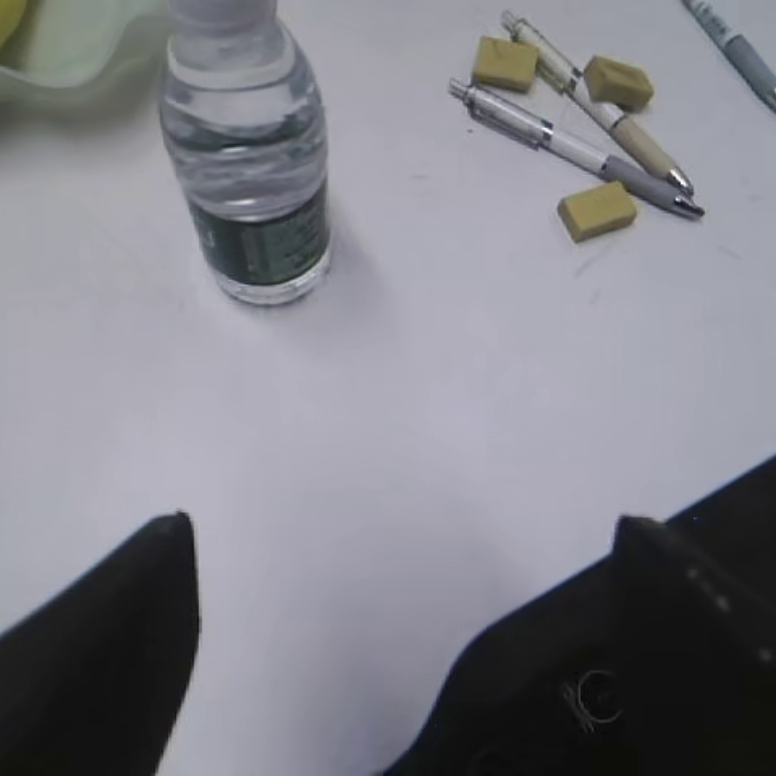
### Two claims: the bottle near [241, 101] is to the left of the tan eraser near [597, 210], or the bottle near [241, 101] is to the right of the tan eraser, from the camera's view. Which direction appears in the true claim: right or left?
left

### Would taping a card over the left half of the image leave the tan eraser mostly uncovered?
yes

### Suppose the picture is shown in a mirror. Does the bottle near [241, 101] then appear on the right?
yes

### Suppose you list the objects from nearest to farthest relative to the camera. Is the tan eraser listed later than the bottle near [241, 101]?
yes

